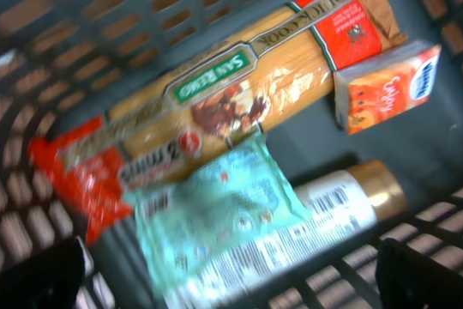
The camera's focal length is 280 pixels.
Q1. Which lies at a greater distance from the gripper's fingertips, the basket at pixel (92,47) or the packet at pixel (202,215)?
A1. The basket.

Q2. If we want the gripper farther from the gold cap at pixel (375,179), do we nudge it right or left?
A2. Left.

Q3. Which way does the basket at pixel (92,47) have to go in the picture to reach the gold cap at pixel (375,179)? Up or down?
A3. Down.

